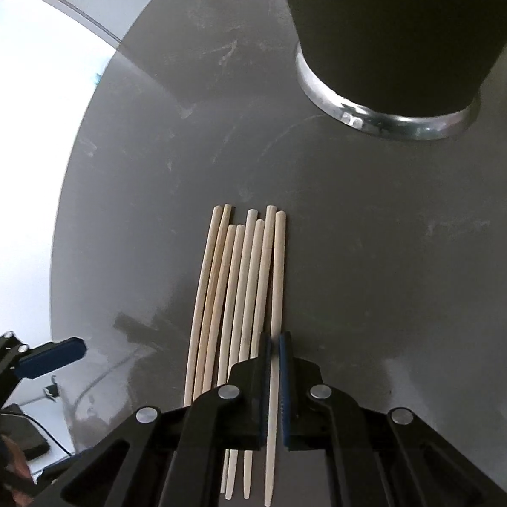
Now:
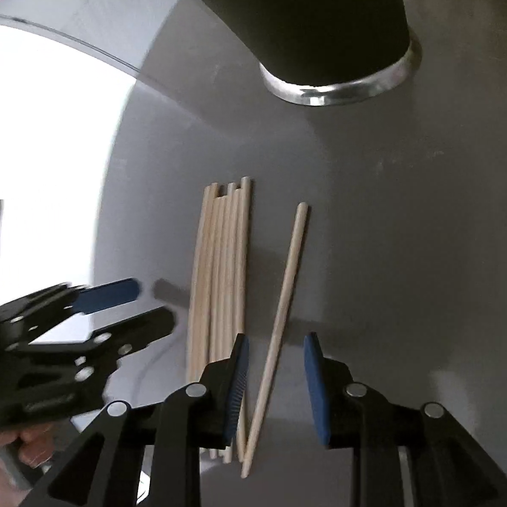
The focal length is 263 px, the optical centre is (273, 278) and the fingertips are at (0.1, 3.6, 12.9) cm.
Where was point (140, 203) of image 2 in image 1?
[117, 207]
